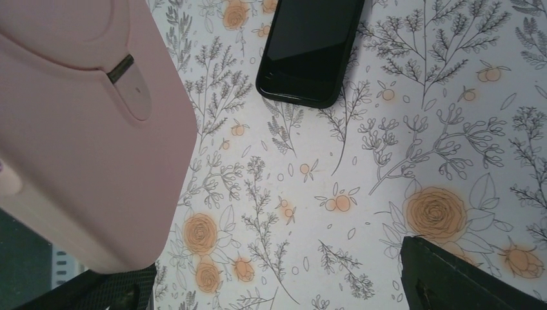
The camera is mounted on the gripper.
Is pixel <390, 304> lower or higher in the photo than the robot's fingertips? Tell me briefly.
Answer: Pixel <390, 304> is lower in the photo.
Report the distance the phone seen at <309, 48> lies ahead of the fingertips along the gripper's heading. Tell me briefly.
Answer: 18.3 centimetres or so.
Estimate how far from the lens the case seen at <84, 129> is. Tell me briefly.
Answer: The camera is 5.7 centimetres from the case seen at <84, 129>.
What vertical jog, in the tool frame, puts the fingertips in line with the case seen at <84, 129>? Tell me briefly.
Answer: Jog 5.2 centimetres up.
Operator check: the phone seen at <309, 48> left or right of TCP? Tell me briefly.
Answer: Right for the phone seen at <309, 48>.
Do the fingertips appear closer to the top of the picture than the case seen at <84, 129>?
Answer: No.
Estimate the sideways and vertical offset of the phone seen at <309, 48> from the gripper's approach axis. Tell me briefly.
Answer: Shift 2.3 centimetres right and 5.4 centimetres up.
